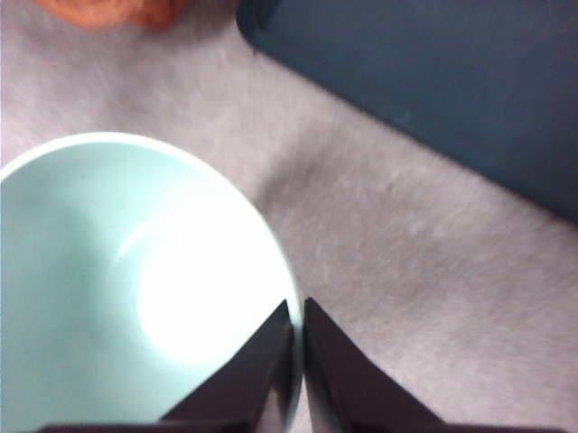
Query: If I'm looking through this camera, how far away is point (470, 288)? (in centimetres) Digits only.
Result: 20.7
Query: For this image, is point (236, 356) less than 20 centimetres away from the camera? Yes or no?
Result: yes
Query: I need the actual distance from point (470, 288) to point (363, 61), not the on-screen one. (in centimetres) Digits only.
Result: 13.7
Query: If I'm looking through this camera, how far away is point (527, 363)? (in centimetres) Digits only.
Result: 19.6
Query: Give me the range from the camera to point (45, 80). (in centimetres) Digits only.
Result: 29.1
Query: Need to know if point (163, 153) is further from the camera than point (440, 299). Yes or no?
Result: no
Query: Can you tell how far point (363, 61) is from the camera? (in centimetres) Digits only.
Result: 23.4
